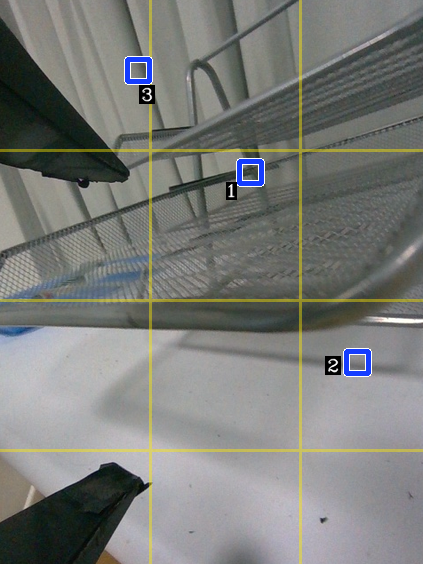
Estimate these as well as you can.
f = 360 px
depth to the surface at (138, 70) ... 0.572 m
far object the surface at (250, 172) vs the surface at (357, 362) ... the surface at (250, 172)
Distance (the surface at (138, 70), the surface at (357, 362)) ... 0.568 m
